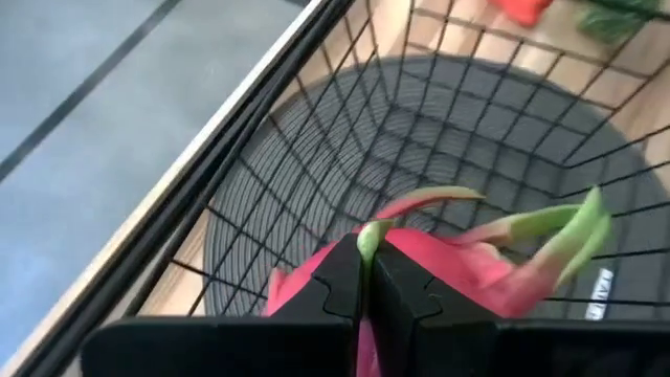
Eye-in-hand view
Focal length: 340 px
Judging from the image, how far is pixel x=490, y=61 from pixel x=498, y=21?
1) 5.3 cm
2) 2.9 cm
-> 1
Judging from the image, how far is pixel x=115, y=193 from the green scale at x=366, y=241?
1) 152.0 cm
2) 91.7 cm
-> 1
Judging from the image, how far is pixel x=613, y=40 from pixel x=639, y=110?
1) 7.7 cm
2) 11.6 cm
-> 1
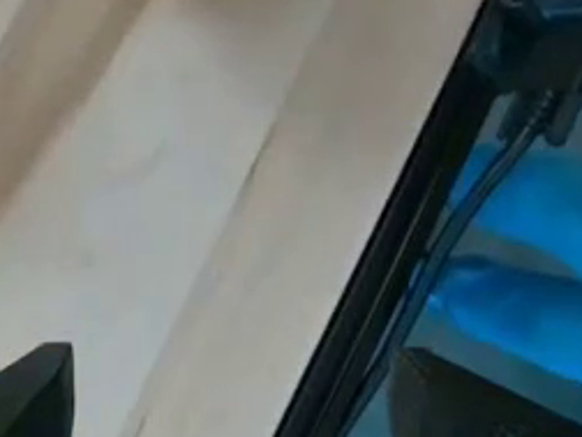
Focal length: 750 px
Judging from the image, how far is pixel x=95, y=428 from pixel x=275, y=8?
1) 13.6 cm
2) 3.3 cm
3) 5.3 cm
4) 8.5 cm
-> 1
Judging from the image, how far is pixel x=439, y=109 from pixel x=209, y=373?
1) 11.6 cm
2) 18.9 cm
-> 1
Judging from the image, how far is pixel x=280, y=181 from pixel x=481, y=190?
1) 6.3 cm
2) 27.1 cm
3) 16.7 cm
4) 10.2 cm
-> 1
